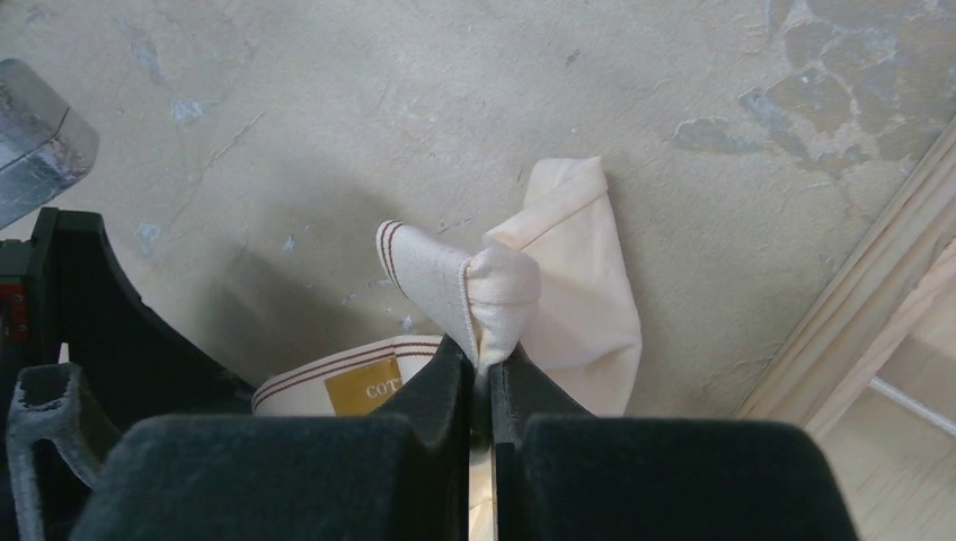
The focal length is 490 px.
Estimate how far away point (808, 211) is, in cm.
18.9
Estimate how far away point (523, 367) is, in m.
0.10
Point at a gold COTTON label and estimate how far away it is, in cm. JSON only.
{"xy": [360, 388], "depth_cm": 20.4}
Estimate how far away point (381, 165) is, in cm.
22.5
